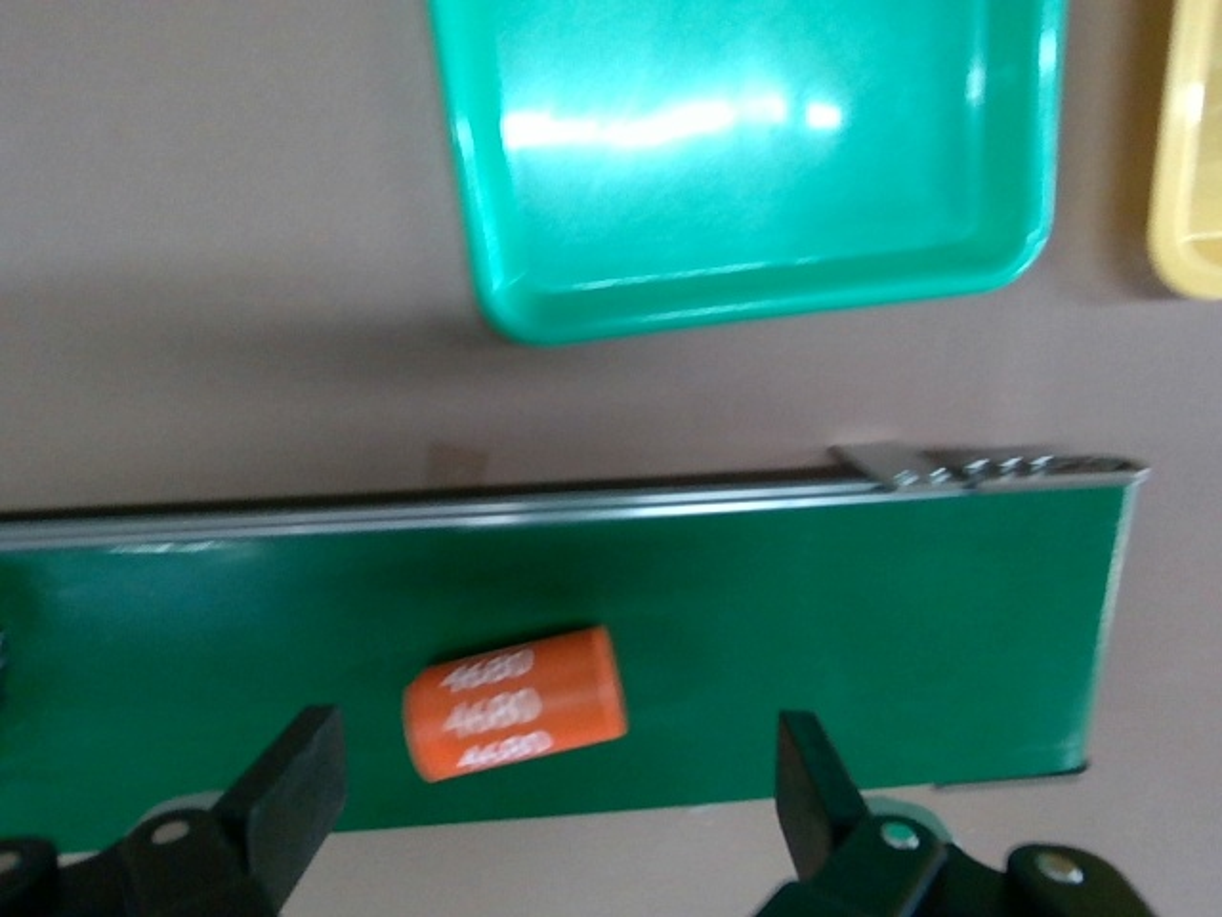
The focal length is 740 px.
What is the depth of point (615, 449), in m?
0.365
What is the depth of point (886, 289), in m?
0.327
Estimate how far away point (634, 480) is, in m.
0.370
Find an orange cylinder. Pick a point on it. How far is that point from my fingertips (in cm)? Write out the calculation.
Where the fingertips would meet: at (567, 730), depth ≈ 16.4 cm
Orange cylinder: at (518, 700), depth ≈ 29.8 cm
Forward = object depth − fingertip depth = 29.8 − 16.4 = 13.4 cm
Right of the fingertips ≈ -2.9 cm
Down from the fingertips ≈ 3.7 cm
Total distance = √(forward² + right² + down²) = √(13.4² + (-2.9)² + 3.7²) = 14.2 cm
